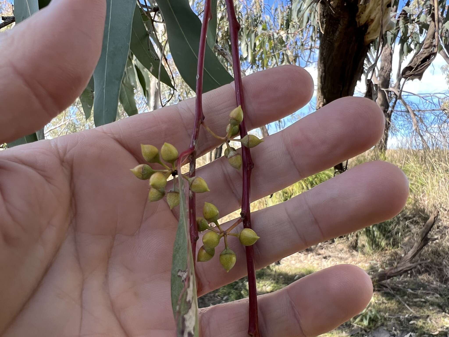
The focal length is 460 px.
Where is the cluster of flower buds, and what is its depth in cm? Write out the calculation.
Position in the image: (164, 174)
Edge pixels: (141, 146), (203, 192)
Span in pixels = sqrt((203 - 141)^2 + (192 - 146)^2) = 77 px
Physical span: about 2.5 cm
Distance from the camera = focal length * physical span / span in pixels = 460 * 2.5 / 77 = 14.9 cm
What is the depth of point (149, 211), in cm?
20.2
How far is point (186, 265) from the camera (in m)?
0.13
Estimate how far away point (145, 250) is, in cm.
19.6
